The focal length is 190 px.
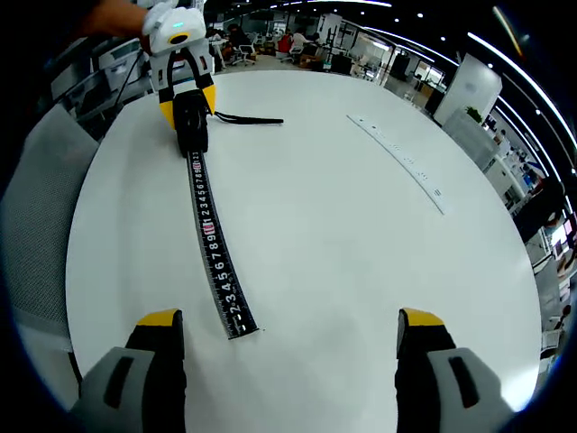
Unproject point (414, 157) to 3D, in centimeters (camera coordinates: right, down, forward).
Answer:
(26.5, -14.4, 33.3)

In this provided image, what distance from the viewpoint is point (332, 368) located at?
127 mm

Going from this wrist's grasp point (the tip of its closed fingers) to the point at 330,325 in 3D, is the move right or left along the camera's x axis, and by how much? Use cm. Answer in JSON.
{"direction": "right", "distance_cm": 3.0}

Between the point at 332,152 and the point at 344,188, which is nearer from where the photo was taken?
the point at 344,188

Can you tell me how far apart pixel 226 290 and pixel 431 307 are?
22.3 centimetres

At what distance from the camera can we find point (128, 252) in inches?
5.86

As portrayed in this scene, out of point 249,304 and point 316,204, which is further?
point 316,204

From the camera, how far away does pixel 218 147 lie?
250 millimetres

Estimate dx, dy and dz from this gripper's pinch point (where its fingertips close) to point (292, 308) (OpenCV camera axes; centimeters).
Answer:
(-0.3, 1.0, 2.8)

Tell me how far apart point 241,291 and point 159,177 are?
19.3cm

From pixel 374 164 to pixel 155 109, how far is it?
0.51 meters

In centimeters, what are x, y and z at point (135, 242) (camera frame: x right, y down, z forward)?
(-17.0, 2.0, 15.6)

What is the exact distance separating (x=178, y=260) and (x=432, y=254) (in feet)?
0.99

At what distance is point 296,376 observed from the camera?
12.1cm

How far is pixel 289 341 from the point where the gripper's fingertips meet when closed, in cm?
3.8

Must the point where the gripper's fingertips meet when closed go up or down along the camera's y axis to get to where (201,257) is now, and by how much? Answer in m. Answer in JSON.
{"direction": "up", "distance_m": 0.030}

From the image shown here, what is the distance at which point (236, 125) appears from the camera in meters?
0.29

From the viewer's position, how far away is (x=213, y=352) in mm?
121

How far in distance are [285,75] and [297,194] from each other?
575 mm

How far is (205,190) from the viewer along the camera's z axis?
0.20m

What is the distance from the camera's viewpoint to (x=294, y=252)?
0.596ft

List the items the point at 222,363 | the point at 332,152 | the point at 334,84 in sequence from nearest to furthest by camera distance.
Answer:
1. the point at 222,363
2. the point at 332,152
3. the point at 334,84

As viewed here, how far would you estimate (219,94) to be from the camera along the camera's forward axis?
0.37 meters

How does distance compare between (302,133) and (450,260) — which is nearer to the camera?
(450,260)

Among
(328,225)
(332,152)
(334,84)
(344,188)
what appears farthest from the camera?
(334,84)

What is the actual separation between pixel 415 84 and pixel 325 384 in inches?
246.51

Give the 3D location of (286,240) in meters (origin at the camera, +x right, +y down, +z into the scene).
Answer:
(-0.005, 0.016, 0.187)
